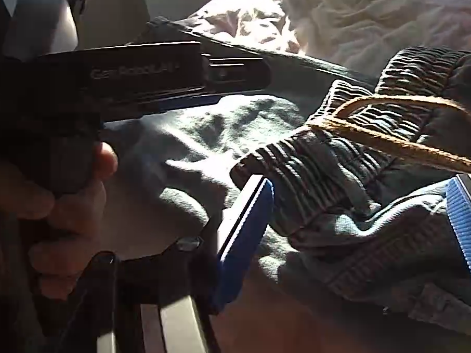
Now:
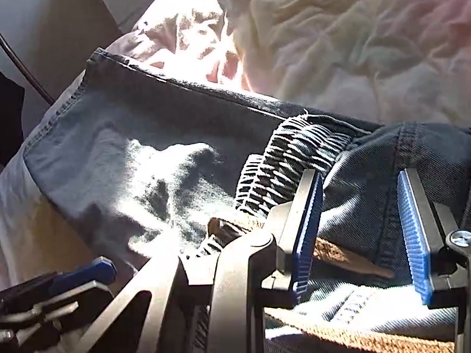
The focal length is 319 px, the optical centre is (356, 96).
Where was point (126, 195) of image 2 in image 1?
[171, 125]
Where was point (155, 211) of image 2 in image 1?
[204, 141]
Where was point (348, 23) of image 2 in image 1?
[401, 34]
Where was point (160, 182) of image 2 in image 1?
[217, 116]
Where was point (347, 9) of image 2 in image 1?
[400, 25]
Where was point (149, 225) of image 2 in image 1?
[195, 149]
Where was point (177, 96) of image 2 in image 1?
[242, 58]
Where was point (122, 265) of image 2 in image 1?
[152, 181]
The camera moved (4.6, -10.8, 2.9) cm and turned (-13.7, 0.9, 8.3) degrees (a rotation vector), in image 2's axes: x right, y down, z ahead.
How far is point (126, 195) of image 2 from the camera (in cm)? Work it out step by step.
Match in image 1: (171, 125)
Lens distortion: too large to triangulate
Depth by eye ~ 24.1 cm
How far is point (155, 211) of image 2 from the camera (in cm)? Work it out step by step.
Match in image 1: (204, 141)
Lens distortion: too large to triangulate
Depth by eye ~ 23.5 cm
